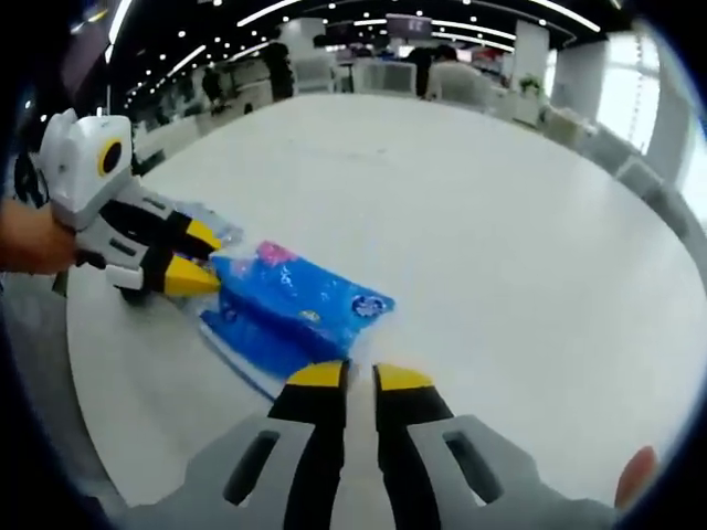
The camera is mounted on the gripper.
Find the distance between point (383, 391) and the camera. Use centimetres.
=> About 7.9 centimetres
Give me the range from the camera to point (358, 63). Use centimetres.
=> About 254.1 centimetres
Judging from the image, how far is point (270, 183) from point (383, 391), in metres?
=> About 0.318 metres
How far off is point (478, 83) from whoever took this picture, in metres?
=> About 1.288 metres
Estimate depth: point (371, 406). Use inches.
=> About 5.0 inches
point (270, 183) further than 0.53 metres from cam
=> No
